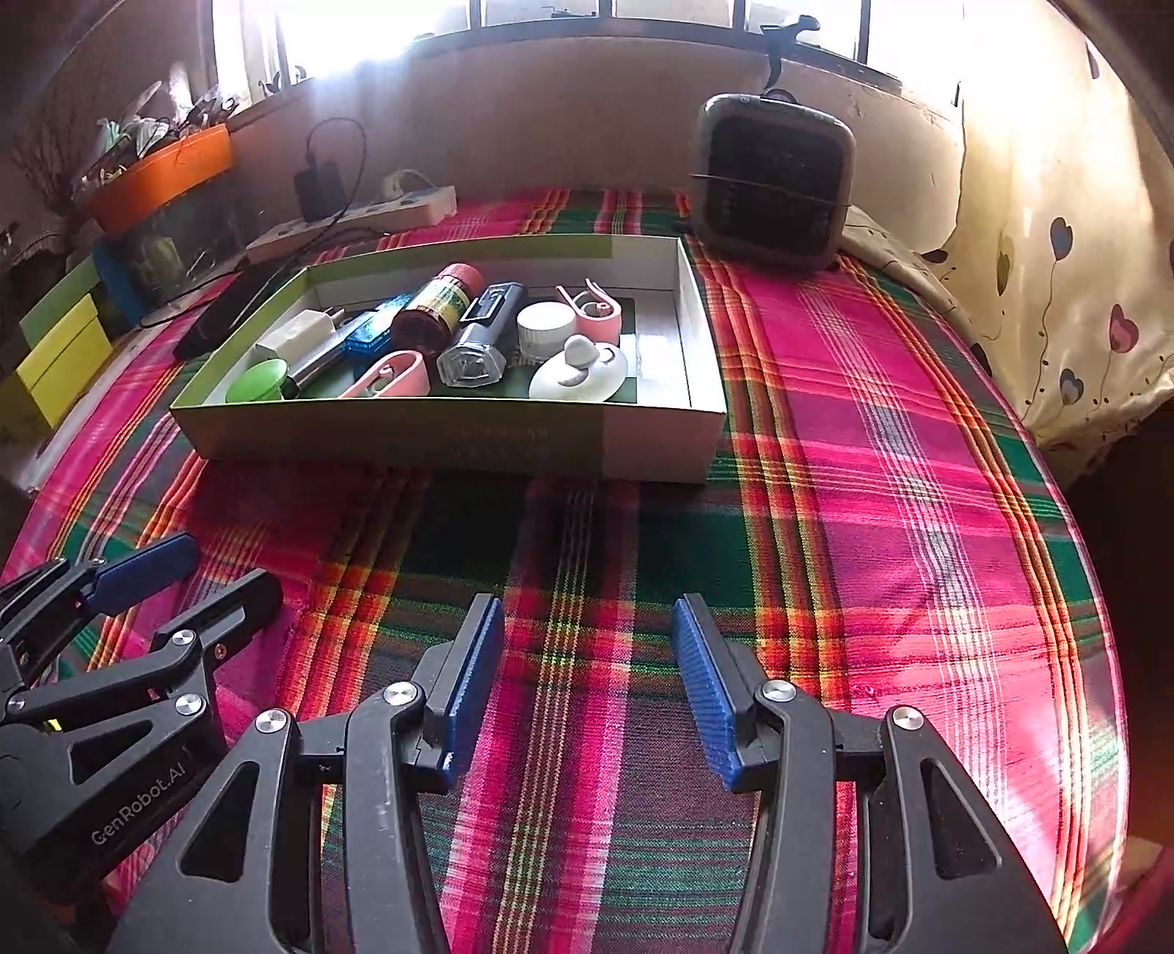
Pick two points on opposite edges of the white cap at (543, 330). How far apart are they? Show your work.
Real span ≈ 2.5 cm
Edge pixels: (518, 333), (574, 328)
Span in pixels = sqrt((574 - 518)^2 + (333 - 328)^2) = 56 px
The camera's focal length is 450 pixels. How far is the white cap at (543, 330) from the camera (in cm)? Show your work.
Depth = focal length * real span / span in pixels = 450 * 2.5 / 56 = 20.1 cm
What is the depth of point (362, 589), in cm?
13.3
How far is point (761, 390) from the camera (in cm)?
19.1
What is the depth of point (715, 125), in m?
0.227
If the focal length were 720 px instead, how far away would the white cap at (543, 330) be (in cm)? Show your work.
Depth = focal length * real span / span in pixels = 720 * 2.5 / 56 = 32.1 cm
